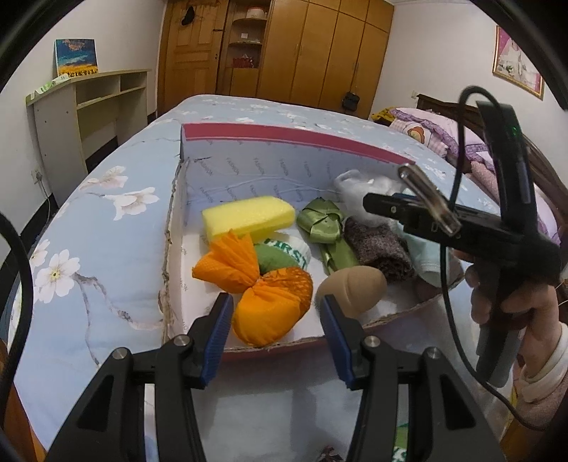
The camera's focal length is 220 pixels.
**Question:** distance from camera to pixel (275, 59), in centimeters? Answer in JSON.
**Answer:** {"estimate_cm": 193.1}

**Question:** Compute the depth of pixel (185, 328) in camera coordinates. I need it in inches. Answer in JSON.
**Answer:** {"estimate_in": 5.4}

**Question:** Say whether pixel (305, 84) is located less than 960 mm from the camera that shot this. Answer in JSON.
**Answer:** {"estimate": false}

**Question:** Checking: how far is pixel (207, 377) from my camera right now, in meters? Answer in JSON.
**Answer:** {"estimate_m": 0.068}

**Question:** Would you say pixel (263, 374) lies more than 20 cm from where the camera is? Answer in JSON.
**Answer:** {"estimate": false}

